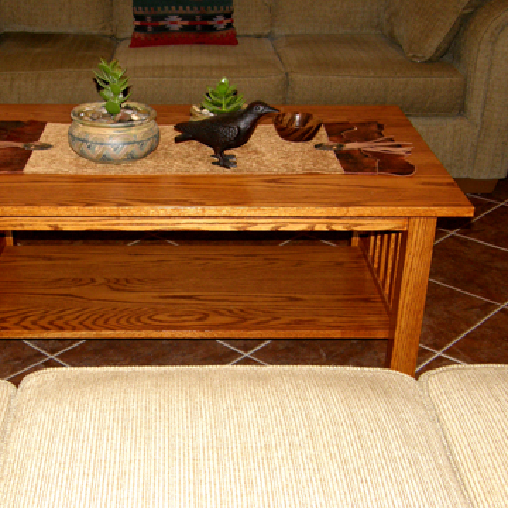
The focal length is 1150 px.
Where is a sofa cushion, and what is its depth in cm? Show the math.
Position in the image: (367, 75)
Endpoints: (281, 58), (463, 92)
Size in pixels = sqrt((463 - 281)^2 + (92 - 58)^2) = 185 px
Real size: about 53.6 cm
Distance = focal length * real size / size in pixels = 1150 * 53.6 / 185 = 333.2 cm
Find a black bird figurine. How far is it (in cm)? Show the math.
Position in the image: (225, 130)
Endpoints: (175, 141), (277, 112)
Size in pixels = sqrt((277 - 175)^2 + (141 - 112)^2) = 106 px
Real size: about 22.6 cm
Distance = focal length * real size / size in pixels = 1150 * 22.6 / 106 = 245.2 cm
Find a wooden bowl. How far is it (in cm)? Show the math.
Position in the image: (297, 126)
Endpoints: (274, 124), (319, 127)
Size in pixels = sqrt((319 - 274)^2 + (127 - 124)^2) = 45 px
Real size: about 10.3 cm
Distance = focal length * real size / size in pixels = 1150 * 10.3 / 45 = 263.2 cm
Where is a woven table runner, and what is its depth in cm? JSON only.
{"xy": [178, 154], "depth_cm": 253.0}
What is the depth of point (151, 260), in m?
2.732
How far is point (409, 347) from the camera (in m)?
2.463
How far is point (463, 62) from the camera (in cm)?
333.0
